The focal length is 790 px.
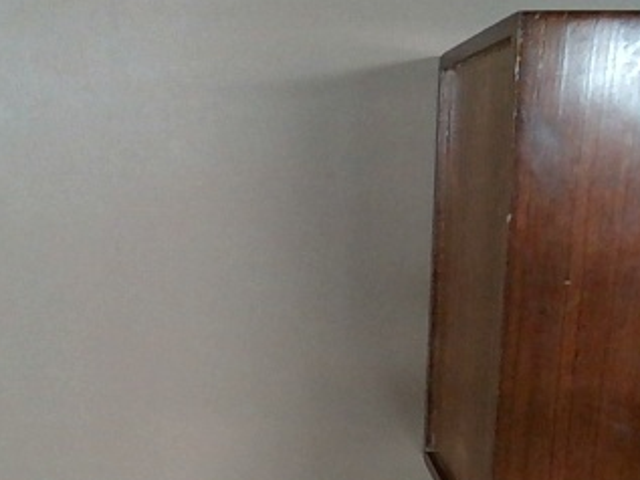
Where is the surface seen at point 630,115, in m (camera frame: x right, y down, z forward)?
(0.174, -0.068, 0.464)

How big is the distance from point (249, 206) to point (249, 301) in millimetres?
82

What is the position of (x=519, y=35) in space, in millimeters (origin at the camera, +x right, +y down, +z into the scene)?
(109, -112, 457)

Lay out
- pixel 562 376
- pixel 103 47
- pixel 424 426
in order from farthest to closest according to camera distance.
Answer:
pixel 424 426 > pixel 103 47 > pixel 562 376

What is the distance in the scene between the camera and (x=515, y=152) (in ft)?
1.518

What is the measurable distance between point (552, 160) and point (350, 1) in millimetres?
265

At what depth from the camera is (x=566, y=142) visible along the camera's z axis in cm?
46.3

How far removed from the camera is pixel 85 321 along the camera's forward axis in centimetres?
67.0

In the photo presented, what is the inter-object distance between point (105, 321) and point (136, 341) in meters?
0.032

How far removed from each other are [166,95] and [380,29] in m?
0.182

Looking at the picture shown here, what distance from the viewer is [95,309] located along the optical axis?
0.669m

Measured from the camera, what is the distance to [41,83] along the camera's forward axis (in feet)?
2.123

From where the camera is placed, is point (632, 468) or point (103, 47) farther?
point (103, 47)

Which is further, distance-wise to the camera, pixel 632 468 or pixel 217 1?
pixel 217 1

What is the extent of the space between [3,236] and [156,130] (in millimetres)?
162

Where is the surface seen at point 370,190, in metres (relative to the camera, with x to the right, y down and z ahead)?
(0.041, -0.040, 0.673)

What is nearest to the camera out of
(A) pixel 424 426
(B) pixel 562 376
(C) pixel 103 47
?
(B) pixel 562 376

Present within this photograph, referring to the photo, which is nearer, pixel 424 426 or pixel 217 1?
pixel 217 1

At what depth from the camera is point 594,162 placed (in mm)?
465

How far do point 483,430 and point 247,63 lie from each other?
1.143 feet

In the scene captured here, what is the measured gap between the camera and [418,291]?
2.244 ft

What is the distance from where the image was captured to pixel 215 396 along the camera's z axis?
684 millimetres

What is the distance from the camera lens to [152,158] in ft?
2.162
